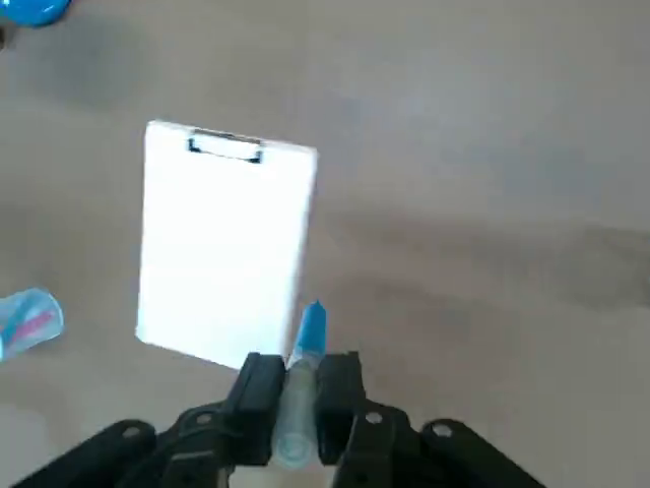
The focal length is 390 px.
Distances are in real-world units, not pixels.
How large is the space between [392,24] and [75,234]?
1.629 feet

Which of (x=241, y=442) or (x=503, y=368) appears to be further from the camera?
(x=503, y=368)

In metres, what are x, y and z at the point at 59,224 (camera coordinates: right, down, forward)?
(-0.381, -0.034, 0.553)

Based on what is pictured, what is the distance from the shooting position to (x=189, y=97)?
0.472 meters

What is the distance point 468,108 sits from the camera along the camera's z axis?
1.354 feet

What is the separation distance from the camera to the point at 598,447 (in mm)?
468

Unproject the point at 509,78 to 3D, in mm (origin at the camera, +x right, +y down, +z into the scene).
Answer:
(185, -173, 399)

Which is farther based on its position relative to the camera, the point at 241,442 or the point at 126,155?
the point at 126,155

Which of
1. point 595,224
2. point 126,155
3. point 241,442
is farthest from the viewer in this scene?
point 126,155

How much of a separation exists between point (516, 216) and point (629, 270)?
0.431 feet

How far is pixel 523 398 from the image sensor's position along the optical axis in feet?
1.550

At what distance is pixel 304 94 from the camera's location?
1.457 ft

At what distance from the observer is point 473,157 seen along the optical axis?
0.423 meters

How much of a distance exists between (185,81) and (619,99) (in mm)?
469

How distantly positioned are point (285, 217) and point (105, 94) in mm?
280

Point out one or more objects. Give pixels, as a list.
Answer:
- pen (307, 333)

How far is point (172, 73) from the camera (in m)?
0.470

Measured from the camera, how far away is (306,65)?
0.437 metres
